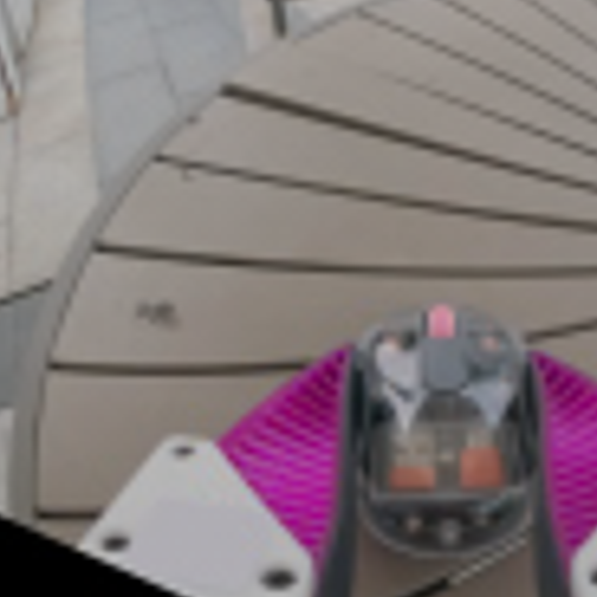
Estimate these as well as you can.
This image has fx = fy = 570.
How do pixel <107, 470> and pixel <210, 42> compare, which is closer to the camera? pixel <107, 470>
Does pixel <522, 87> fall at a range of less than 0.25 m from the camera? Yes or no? No
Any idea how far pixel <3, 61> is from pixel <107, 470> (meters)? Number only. 2.203
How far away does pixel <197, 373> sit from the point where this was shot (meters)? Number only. 0.243
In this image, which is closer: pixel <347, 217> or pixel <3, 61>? pixel <347, 217>
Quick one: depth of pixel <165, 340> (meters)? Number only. 0.256
